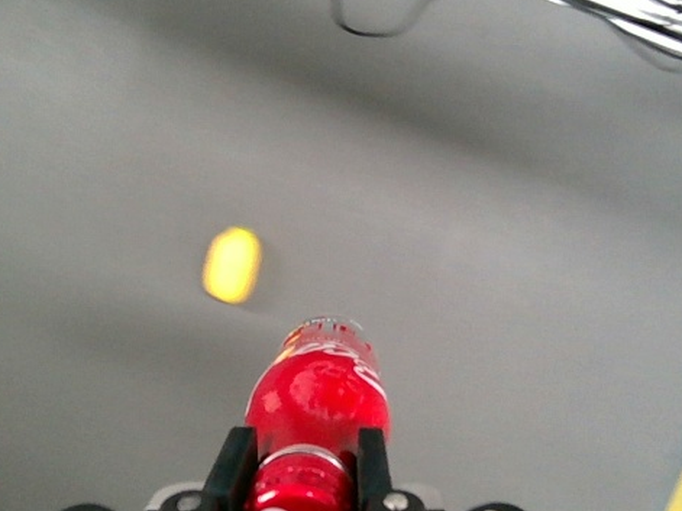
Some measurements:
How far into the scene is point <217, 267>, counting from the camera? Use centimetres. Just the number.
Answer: 62.0
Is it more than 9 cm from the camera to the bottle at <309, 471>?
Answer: yes
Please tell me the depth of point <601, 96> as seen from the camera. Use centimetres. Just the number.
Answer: 65.4
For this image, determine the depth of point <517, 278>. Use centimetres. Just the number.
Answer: 66.5
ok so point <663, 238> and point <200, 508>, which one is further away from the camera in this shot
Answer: point <663, 238>
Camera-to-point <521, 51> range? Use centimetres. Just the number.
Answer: 65.1
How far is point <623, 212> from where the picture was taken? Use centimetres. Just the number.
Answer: 66.1
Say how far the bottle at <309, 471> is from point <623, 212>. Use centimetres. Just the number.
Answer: 64.3
